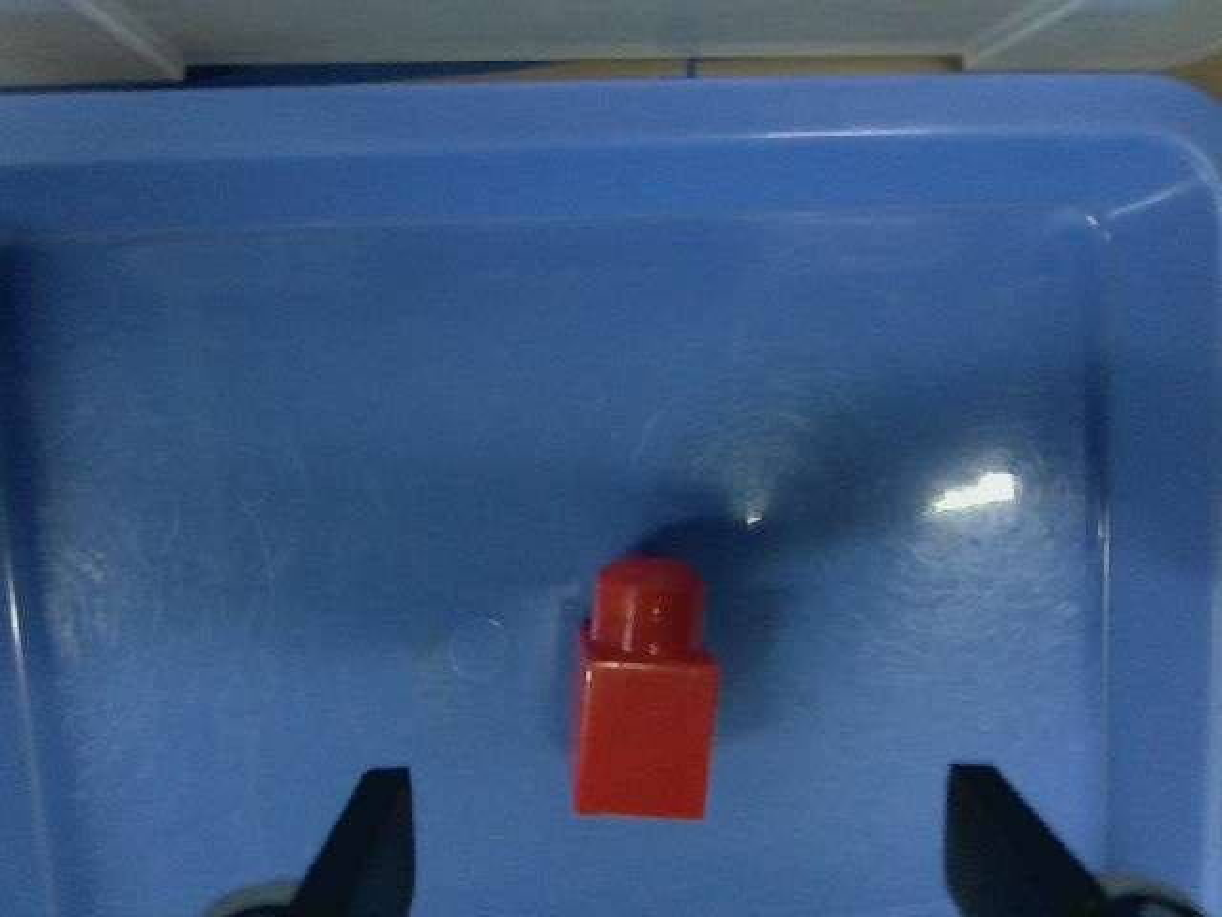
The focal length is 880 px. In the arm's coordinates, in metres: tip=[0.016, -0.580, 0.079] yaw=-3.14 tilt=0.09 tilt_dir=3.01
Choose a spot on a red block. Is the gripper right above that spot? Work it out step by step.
Red block: pixel (646, 673)
Spot straight below the gripper: (651, 683)
Gap right in the image ≈ -0.002 m
Gap up in the image ≈ 0.002 m
Image right, in the arm's axes = (cos(yaw), sin(yaw)) = (cos(-3.14), sin(-3.14)) = (-1.000, -0.002)
Image up, in the arm's axes = (-sin(yaw), cos(yaw)) = (0.002, -1.000)
Move = gap right × image right + gap up × image up = -0.002 × (-1.000, -0.002) + 0.002 × (0.002, -1.000) = (0.002, -0.002) m
Target = tip + move = (0.016, -0.580) + (0.002, -0.002) = (0.018, -0.582) m
Distance to move = √(0.002² + (-0.002)²) = 0.003 m
Lined up (within 0.02 m)? 0.003 < 0.02, so yes
